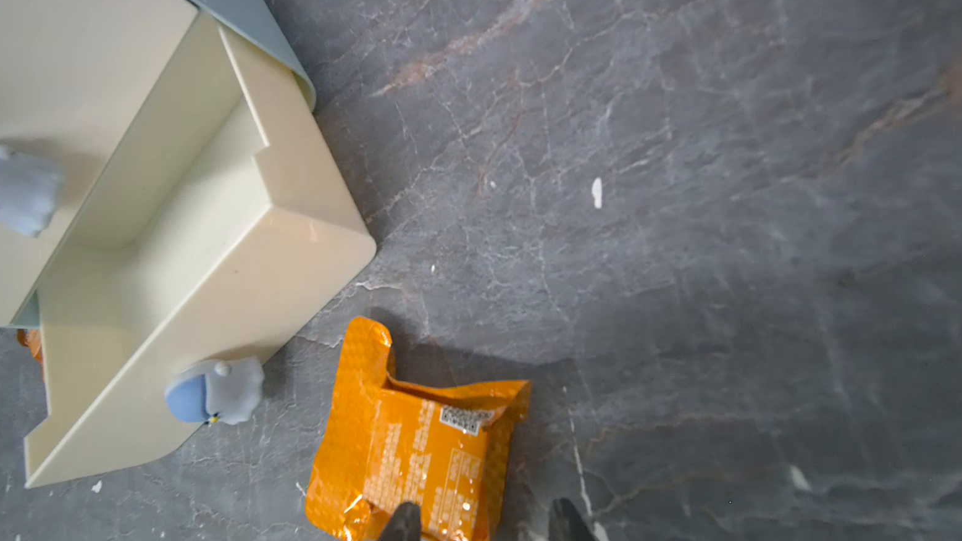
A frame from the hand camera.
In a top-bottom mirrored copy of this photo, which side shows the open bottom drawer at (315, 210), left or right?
left
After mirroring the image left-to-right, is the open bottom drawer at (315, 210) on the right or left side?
right
